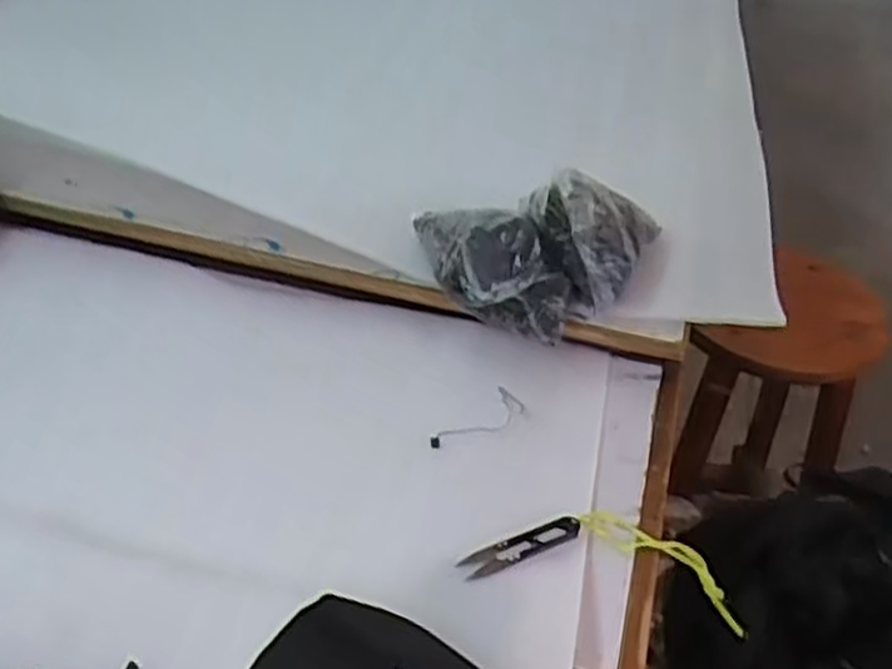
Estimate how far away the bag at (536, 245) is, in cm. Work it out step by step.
Edge pixels: (445, 290), (658, 225)
Actual size ≈ 20.1 cm
Size in the image = √((658 - 445)² + (290 - 225)²) = 223 px
Focal length ≈ 920 px
Depth = focal length × actual size / size in the image = 920 × 20.1 / 223 = 82.9 cm
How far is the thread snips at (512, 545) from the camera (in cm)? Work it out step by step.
Edge pixels: (457, 567), (577, 517)
Actual size ≈ 9.3 cm
Size in the image = √((577 - 457)² + (567 - 517)²) = 130 px
Depth = focal length × actual size / size in the image = 920 × 9.3 / 130 = 65.8 cm
